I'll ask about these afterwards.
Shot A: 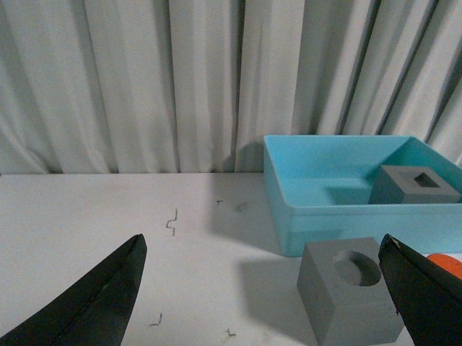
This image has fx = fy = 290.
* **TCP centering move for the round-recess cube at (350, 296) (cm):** 11 to the right, 17 down
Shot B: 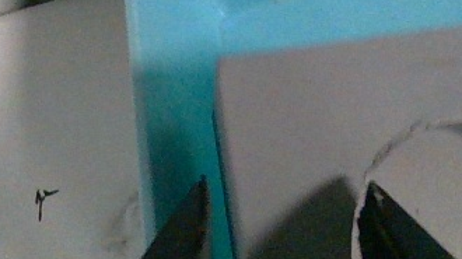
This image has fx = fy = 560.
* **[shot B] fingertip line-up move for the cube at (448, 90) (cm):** 4 to the right, 1 up
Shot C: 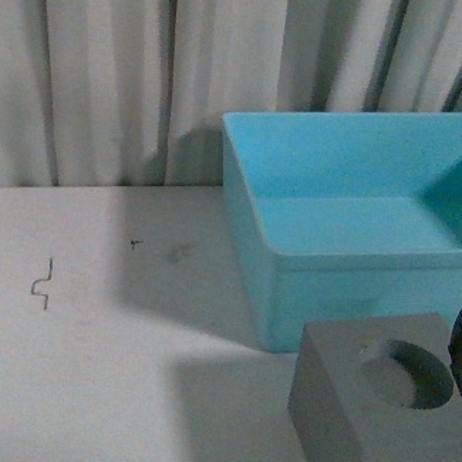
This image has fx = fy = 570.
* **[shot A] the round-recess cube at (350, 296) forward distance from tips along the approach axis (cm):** 11
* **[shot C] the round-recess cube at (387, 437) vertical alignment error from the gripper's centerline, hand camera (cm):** 17 down
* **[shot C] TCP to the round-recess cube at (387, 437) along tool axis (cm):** 10
